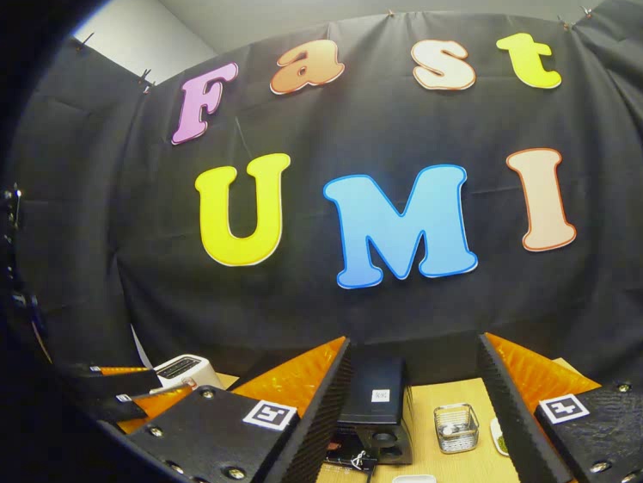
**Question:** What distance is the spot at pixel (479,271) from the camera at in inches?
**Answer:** 22.4

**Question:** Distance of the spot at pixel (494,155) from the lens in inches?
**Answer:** 21.7

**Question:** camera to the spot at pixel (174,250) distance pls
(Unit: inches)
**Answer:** 29.3

